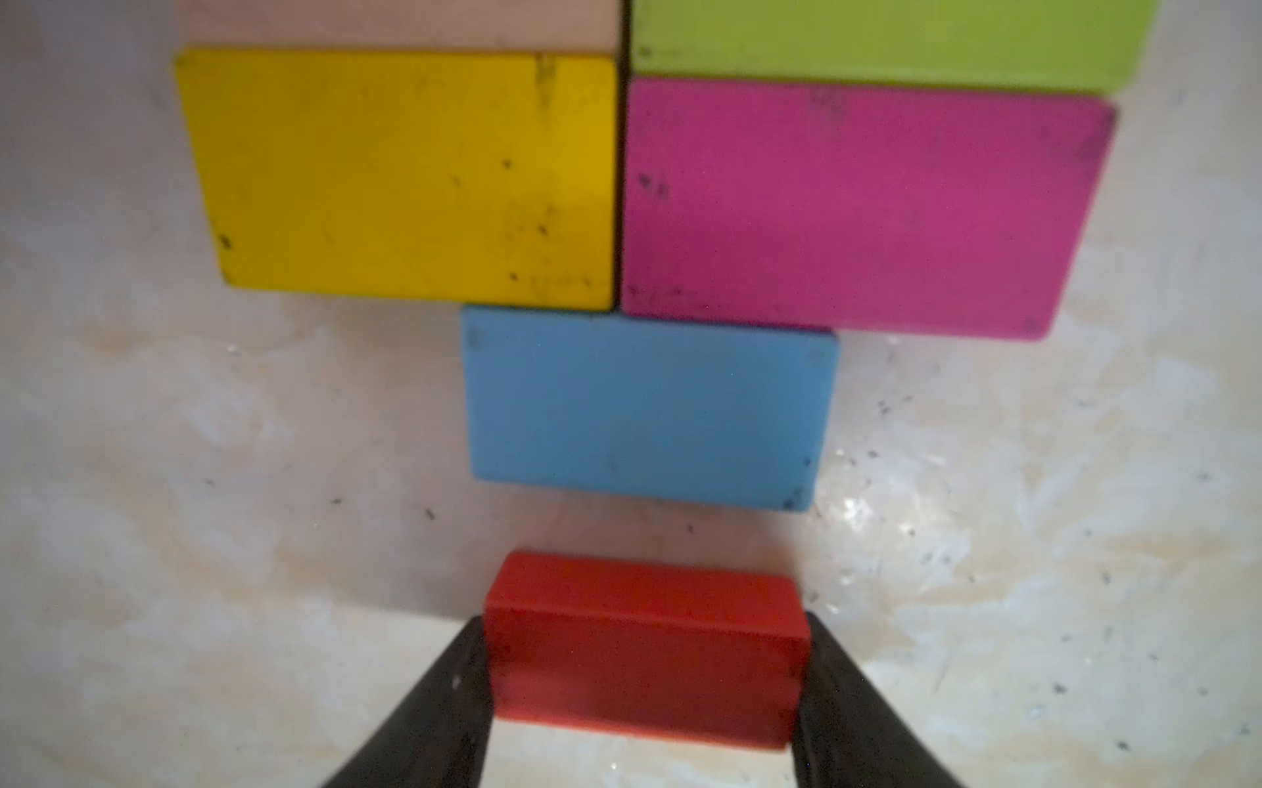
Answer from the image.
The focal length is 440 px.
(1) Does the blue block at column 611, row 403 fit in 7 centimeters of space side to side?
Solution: yep
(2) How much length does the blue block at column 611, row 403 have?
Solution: The physical length of the blue block at column 611, row 403 comes to roughly 5.7 centimeters.
